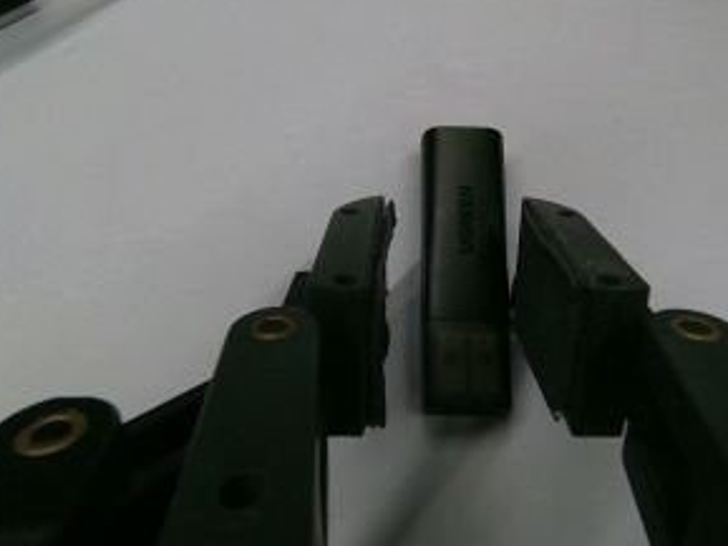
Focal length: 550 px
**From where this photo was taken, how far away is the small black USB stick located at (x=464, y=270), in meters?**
roughly 0.101 metres

